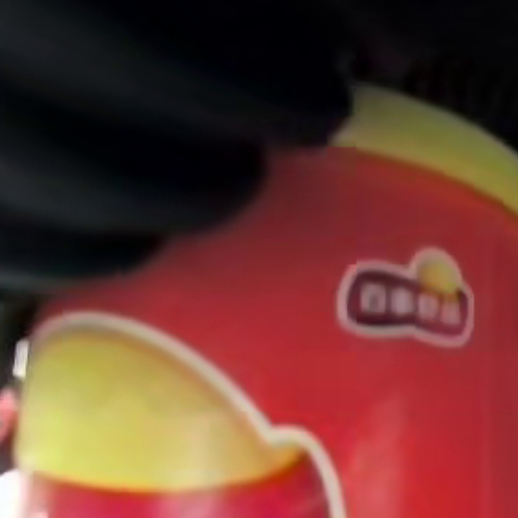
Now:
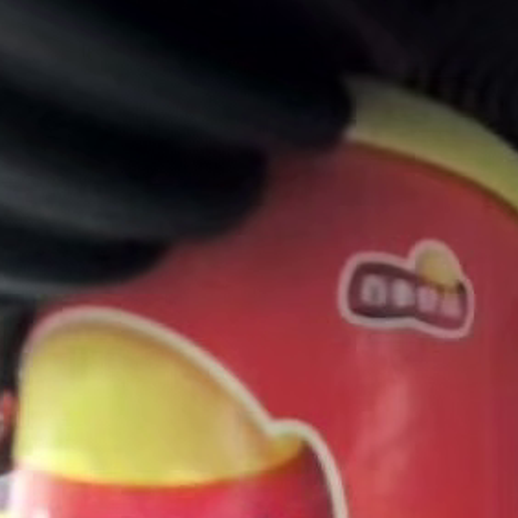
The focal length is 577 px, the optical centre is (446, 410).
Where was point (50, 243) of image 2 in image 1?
on the gripper
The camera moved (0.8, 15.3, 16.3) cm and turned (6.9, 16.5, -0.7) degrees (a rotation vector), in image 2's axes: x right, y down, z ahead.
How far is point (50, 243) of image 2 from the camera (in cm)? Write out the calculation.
Match in image 1: it moves with the camera, so can't triangulate
Estimated depth ≈ 5.4 cm
